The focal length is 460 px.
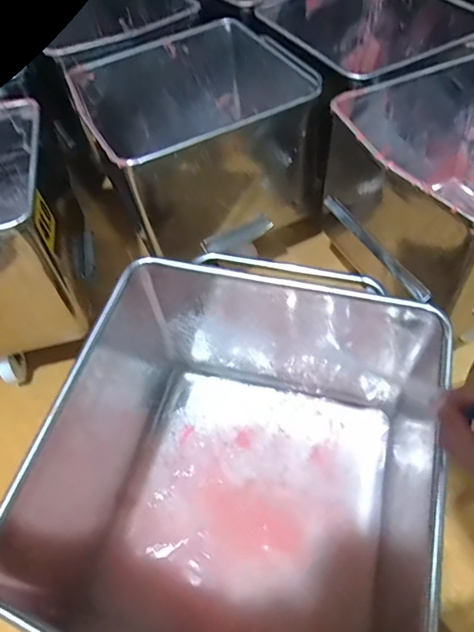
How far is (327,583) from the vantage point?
3.458ft

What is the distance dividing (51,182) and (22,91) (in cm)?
32.9

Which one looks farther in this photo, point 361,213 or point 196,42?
point 196,42

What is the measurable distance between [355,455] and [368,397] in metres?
0.156

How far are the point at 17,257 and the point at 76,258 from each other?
1.184 feet

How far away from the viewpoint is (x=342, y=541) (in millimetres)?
1105

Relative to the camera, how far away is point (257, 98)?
1786 millimetres

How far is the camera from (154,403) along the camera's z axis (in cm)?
131.2

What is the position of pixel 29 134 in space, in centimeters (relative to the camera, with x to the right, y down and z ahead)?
(-70.7, -62.1, 156.8)

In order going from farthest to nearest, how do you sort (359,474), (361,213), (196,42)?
(196,42), (361,213), (359,474)

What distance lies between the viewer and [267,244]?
76.91 inches

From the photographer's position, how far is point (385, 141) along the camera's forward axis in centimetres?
174.5

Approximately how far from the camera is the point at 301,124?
1.478 metres

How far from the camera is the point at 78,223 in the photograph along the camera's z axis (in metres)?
1.875

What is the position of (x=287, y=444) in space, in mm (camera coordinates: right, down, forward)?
(137, 347, 1246)

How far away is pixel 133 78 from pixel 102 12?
82.2cm

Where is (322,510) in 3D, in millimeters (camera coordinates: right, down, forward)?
(210, 480, 1137)

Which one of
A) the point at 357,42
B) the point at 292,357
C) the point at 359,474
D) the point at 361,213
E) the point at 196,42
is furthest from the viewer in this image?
the point at 357,42

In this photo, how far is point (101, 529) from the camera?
1.076 metres

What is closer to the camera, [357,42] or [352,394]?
[352,394]

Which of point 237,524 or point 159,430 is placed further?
point 159,430

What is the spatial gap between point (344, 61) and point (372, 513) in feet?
6.695

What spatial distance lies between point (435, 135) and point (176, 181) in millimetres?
1066
